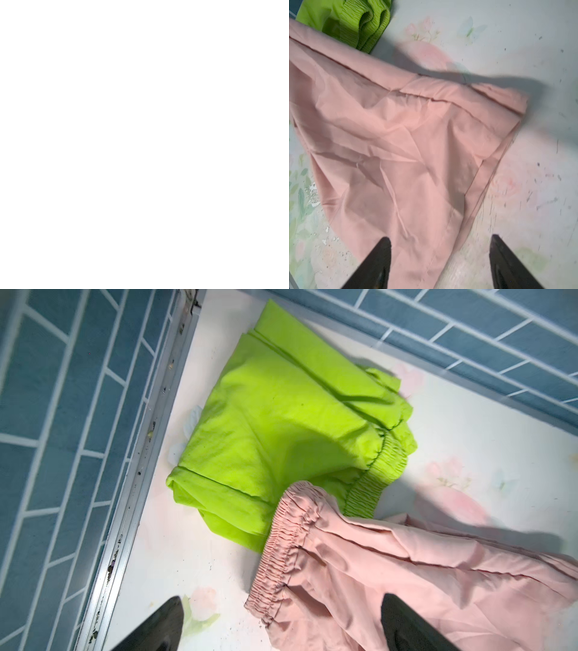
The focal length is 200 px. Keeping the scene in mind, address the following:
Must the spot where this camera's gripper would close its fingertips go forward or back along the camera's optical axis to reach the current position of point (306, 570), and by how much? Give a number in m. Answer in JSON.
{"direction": "forward", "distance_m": 0.135}

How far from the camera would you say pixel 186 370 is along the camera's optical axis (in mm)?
283

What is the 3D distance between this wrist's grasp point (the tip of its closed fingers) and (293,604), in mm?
167

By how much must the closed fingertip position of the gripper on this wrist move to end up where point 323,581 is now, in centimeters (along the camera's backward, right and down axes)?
(-13.4, 4.8, 5.2)

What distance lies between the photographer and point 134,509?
29.1 centimetres

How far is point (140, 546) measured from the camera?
0.281 m

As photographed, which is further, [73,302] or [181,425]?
[181,425]

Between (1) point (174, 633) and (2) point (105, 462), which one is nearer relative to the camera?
(1) point (174, 633)

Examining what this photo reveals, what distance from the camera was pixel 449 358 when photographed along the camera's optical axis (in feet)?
1.022

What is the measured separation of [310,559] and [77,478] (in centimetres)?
28.7

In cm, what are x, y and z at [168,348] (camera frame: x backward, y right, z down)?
(-31.4, -17.6, -19.6)

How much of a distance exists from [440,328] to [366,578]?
31.9cm

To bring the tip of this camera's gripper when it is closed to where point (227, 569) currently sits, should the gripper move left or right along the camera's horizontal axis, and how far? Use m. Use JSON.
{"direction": "left", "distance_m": 0.079}

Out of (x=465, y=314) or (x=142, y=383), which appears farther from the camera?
(x=142, y=383)

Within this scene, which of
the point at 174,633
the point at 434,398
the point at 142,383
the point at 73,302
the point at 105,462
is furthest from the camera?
the point at 434,398

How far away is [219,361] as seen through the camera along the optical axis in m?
0.288

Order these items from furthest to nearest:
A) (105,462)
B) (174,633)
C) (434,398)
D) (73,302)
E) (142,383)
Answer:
1. (434,398)
2. (142,383)
3. (105,462)
4. (73,302)
5. (174,633)

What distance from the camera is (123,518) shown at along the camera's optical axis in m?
0.305

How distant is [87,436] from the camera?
23.7 cm

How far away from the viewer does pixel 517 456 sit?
0.353m

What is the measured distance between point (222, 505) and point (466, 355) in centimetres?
40.0

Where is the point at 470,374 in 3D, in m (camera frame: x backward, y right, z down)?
(-0.326, 0.303, -0.165)

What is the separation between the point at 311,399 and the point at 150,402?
252mm

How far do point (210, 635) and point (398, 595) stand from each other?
10.18 inches

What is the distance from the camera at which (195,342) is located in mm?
284

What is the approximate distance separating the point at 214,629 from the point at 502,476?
0.524m

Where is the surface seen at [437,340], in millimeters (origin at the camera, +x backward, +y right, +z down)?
(-290, 222, -191)
